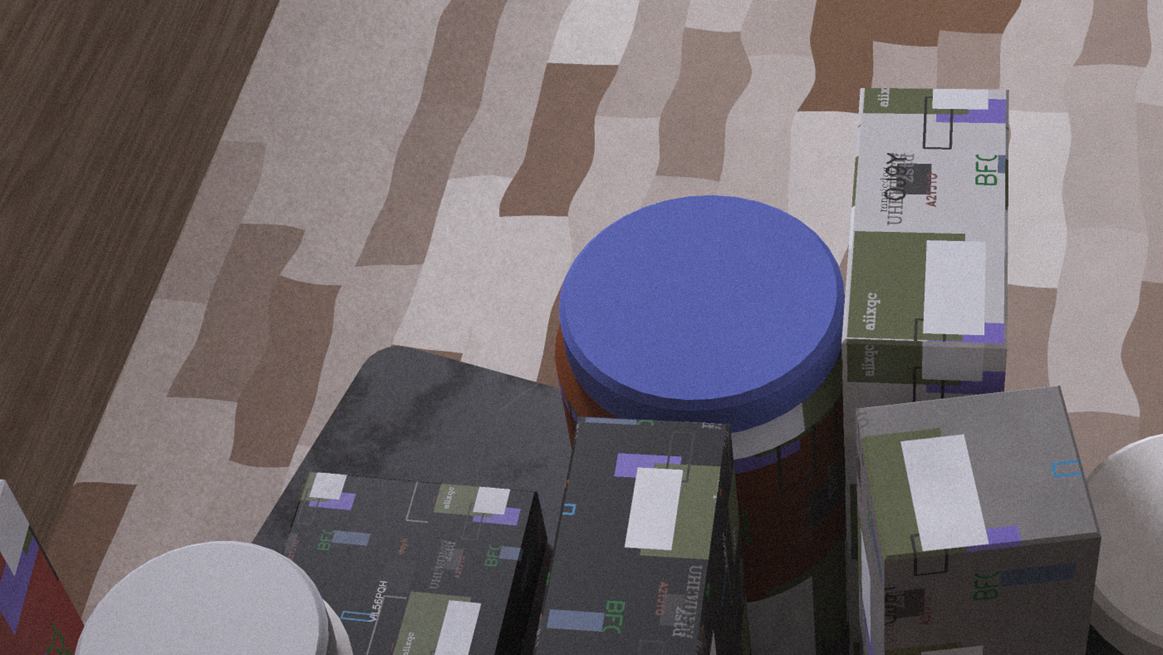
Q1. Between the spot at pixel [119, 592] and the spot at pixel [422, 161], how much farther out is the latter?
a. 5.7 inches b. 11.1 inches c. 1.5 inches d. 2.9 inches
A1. b.

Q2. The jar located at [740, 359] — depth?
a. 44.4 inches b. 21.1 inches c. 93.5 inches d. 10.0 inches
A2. b.

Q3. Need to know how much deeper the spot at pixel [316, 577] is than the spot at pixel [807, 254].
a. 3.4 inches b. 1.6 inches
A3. a.

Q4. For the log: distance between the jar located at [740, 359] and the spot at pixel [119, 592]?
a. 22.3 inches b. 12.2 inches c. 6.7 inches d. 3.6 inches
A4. c.

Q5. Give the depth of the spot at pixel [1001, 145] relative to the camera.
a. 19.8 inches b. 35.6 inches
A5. a.

